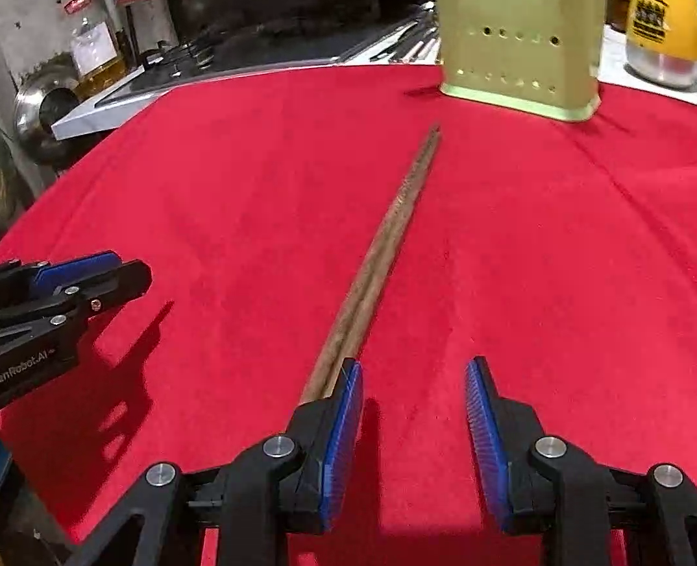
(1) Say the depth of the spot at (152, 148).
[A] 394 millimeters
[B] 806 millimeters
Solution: [A]
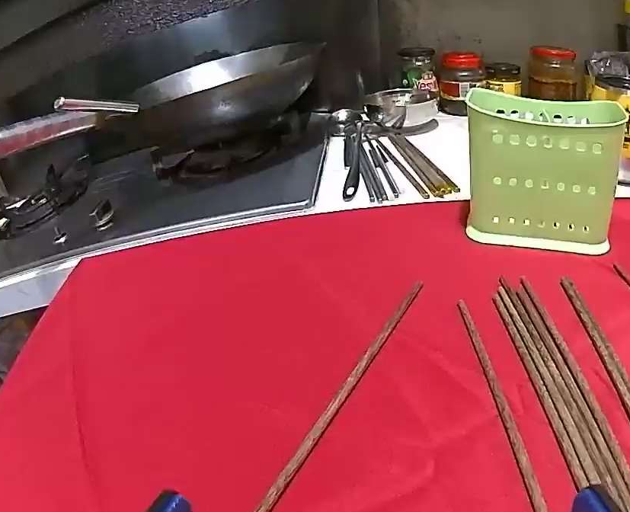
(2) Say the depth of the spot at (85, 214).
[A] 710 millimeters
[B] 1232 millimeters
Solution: [A]
